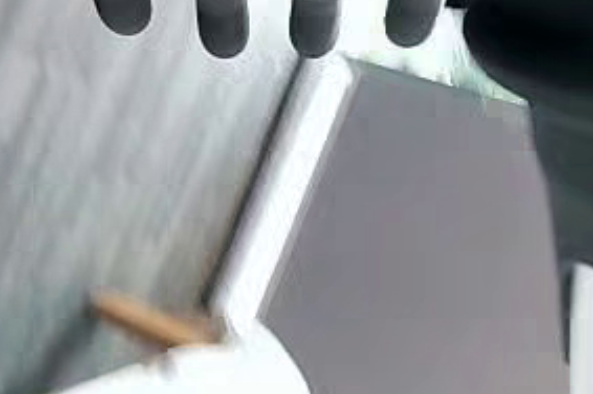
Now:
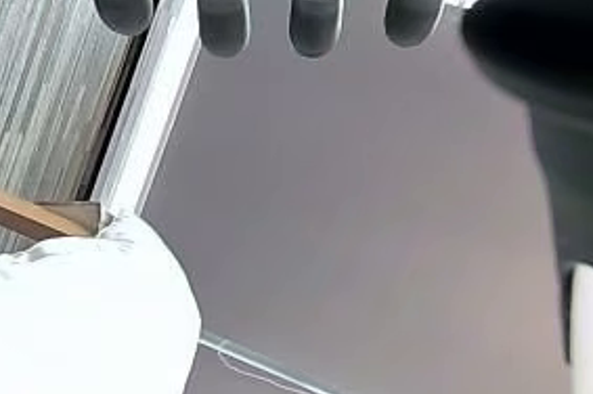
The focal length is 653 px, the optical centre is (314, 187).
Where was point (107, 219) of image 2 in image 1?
[230, 324]
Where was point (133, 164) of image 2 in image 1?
[248, 267]
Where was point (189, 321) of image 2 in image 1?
out of view
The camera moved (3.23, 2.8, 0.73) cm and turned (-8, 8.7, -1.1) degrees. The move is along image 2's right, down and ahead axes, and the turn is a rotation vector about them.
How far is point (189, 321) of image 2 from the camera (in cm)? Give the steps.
Same point in image 1: out of view, so can't triangulate
Depth by eye ≈ 108.8 cm
